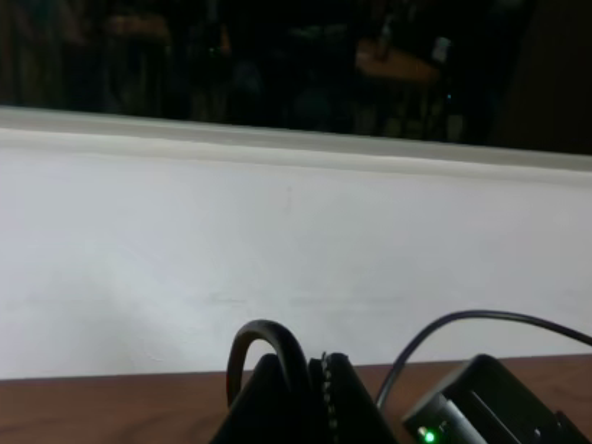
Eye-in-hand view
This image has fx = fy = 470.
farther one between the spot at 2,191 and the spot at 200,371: spot at 200,371
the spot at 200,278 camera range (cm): 61.9
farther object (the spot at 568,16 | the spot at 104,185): spot at 568,16
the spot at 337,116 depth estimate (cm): 66.5
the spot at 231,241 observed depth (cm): 59.7
